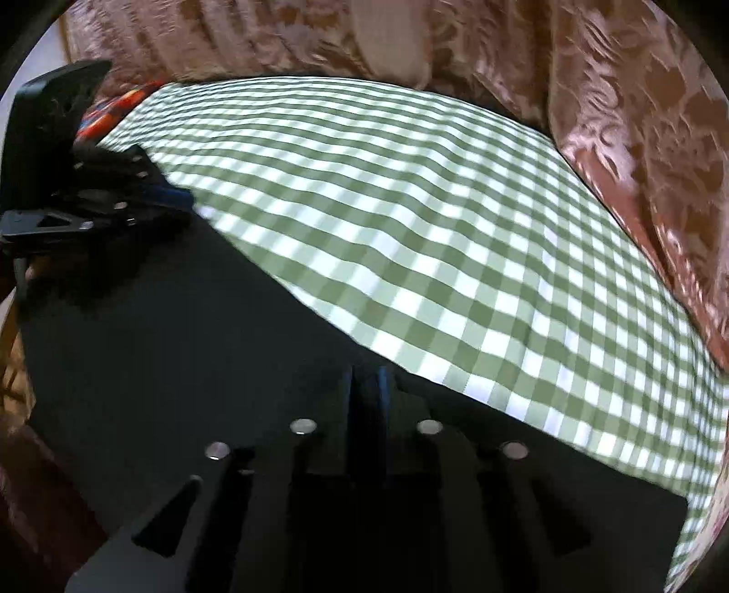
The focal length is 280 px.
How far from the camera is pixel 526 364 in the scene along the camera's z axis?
0.144 metres

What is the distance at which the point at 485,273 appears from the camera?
0.563 feet

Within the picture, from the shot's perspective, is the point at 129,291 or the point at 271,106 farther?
the point at 271,106

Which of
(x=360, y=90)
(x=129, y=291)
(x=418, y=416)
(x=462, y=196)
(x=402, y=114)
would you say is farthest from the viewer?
(x=360, y=90)

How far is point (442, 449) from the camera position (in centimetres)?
6.6

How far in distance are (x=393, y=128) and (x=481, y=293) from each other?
0.199 m

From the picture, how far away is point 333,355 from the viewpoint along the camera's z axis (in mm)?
137

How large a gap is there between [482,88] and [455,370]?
14.51 inches

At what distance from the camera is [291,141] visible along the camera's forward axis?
239mm

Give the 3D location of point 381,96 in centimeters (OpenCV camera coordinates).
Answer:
(2.2, -26.8, 28.7)

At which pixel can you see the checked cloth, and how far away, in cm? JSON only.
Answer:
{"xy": [433, 228], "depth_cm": 18.7}

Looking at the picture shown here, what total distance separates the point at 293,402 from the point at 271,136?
0.863 ft

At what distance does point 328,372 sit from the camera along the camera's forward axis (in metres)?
0.131

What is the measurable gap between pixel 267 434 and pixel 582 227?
297mm

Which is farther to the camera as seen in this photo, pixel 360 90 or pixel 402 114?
pixel 360 90

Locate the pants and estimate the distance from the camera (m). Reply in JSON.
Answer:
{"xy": [182, 342], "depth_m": 0.134}

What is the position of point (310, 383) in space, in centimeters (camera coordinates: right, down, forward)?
(-2.5, 3.7, 12.8)

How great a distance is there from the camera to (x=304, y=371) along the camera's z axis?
0.131 m

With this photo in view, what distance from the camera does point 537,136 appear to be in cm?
25.5
